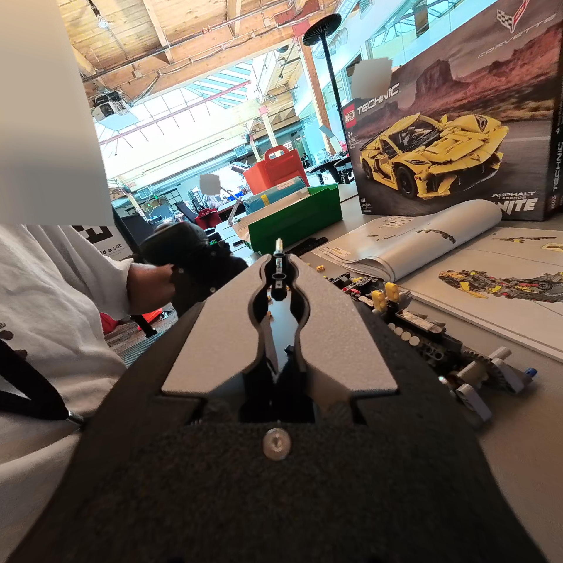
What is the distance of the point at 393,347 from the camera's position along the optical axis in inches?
3.00

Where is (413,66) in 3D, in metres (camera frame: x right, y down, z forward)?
(0.211, -0.344, 0.377)

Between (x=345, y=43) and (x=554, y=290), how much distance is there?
6818 millimetres

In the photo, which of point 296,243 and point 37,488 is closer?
point 37,488

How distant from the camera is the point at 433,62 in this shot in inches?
13.81

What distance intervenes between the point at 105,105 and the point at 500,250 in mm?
5213

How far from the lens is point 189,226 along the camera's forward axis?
191 mm

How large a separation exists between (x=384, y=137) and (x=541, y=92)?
24.3 centimetres

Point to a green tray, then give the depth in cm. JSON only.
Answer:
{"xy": [298, 213], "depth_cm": 64.2}

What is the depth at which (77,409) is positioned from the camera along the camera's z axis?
22.1 cm

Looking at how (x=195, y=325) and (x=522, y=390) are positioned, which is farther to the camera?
(x=522, y=390)

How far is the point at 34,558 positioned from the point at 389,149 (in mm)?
607

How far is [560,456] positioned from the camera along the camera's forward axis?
130mm

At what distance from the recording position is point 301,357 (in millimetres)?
73

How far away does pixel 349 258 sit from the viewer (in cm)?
44.4

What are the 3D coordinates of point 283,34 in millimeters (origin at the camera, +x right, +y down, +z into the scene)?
(34, -4458, 4262)

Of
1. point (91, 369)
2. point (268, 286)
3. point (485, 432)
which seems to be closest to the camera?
point (268, 286)

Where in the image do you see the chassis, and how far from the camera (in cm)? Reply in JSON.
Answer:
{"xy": [426, 338], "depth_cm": 19.2}

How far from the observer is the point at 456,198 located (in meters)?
0.409

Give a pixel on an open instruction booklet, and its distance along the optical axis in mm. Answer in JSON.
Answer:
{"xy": [426, 247], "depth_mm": 319}
